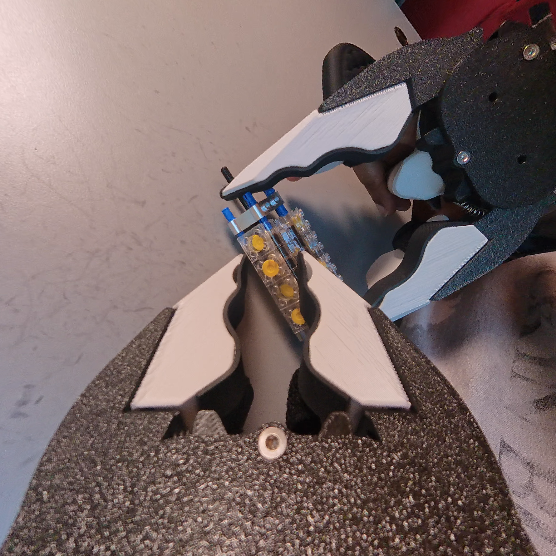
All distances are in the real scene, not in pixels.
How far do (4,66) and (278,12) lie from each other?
23.2cm

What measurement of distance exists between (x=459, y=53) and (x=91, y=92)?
0.583 feet

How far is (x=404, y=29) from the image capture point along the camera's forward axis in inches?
16.16

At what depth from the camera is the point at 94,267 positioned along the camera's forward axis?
0.115 metres

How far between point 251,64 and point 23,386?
0.820ft

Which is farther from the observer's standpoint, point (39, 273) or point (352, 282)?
point (352, 282)

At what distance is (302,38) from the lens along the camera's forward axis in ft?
0.823

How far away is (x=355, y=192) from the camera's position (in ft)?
0.780

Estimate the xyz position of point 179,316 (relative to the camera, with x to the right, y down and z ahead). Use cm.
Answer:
(-3.6, 1.4, 9.0)

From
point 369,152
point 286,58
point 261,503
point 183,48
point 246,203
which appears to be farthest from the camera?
point 286,58

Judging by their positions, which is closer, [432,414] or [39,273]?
[432,414]

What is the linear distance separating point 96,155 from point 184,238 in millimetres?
57

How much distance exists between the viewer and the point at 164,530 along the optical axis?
40 millimetres

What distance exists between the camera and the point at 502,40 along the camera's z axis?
106mm

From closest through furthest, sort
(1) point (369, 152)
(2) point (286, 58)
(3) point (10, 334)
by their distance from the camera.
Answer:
1. (3) point (10, 334)
2. (1) point (369, 152)
3. (2) point (286, 58)

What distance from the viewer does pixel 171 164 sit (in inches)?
5.81

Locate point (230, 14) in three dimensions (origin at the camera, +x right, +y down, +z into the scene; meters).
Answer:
(-0.038, -0.210, 0.205)

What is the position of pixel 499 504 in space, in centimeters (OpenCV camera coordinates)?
(4.1, 4.2, 4.6)

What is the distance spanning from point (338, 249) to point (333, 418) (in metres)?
0.162

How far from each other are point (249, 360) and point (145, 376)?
0.263 ft

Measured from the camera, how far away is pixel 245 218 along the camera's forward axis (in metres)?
0.144

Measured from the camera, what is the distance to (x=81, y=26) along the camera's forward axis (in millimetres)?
139

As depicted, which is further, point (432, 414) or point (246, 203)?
point (246, 203)
